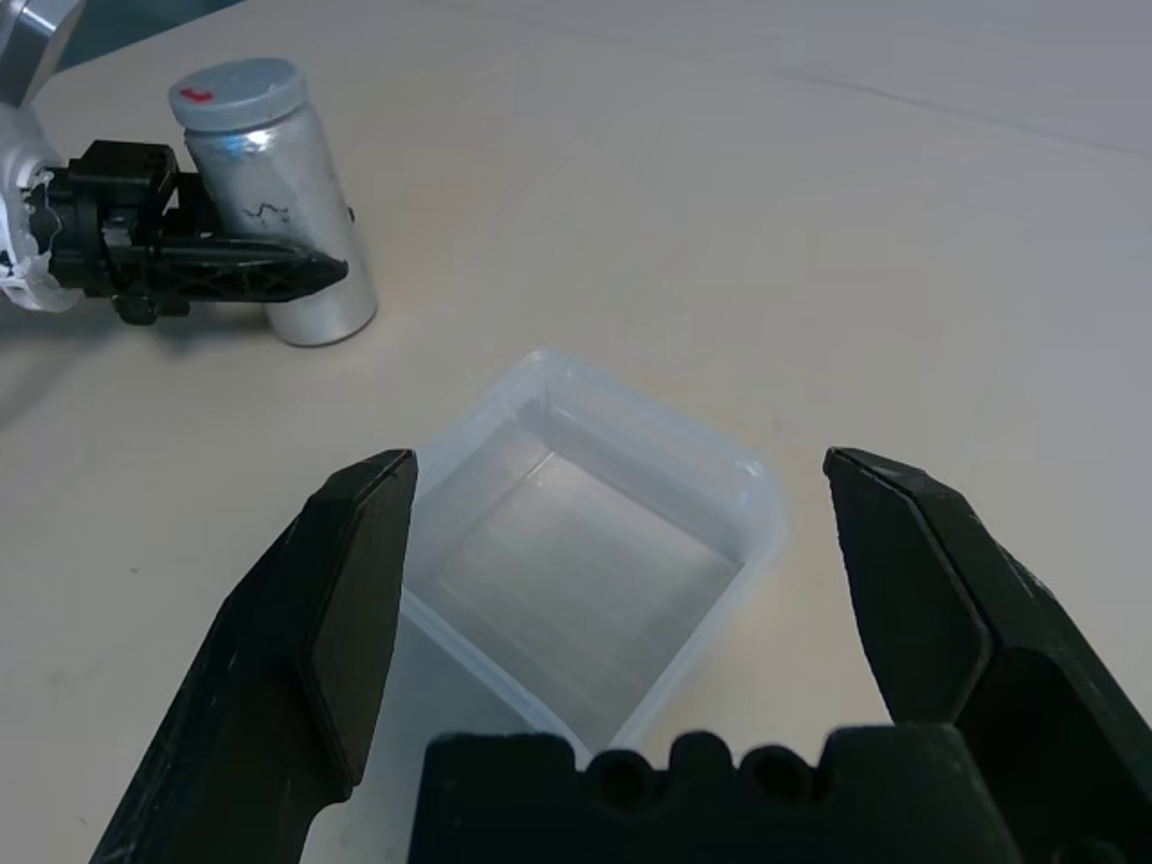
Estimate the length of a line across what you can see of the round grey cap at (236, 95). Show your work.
Real span ≈ 5.1 cm
Opposite edges: (172, 108), (303, 82)
Apparent span = sqrt((303 - 172)^2 + (108 - 82)^2) = 134 px
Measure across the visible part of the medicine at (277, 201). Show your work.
Real span ≈ 5.3 cm
Opposite edges: (224, 223), (337, 178)
Apparent span = sqrt((337 - 224)^2 + (223 - 178)^2) = 122 px
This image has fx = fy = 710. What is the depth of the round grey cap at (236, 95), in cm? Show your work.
Depth = focal length * real span / apparent span = 710 * 5.1 / 134 = 27.0 cm
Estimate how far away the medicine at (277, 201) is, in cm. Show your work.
Depth = focal length * real span / apparent span = 710 * 5.3 / 122 = 30.8 cm
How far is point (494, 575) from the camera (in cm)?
25.3
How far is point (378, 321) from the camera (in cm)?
36.6
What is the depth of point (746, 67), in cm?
53.9
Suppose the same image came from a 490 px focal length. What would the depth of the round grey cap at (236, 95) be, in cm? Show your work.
Depth = focal length * real span / apparent span = 490 * 5.1 / 134 = 18.6 cm
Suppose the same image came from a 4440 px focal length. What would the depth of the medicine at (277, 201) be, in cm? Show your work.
Depth = focal length * real span / apparent span = 4440 * 5.3 / 122 = 192.9 cm
